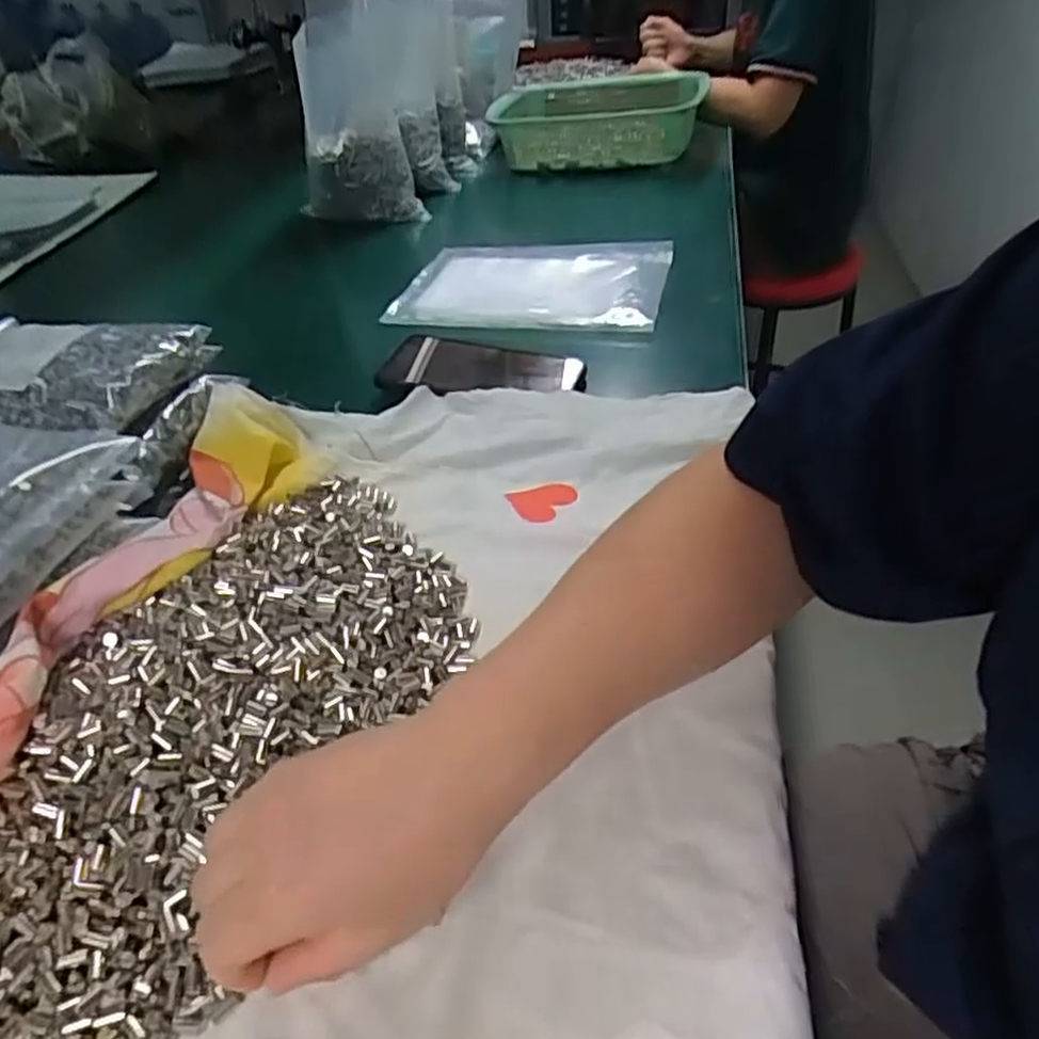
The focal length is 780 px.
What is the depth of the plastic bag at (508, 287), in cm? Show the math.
Opposite edges: (407, 287), (665, 287)
Real size ≈ 25.4 cm
Size in pixels = 665 − 407 = 258 px
Distance = focal length × real size / size in pixels = 780 × 25.4 / 258 = 76.8 cm
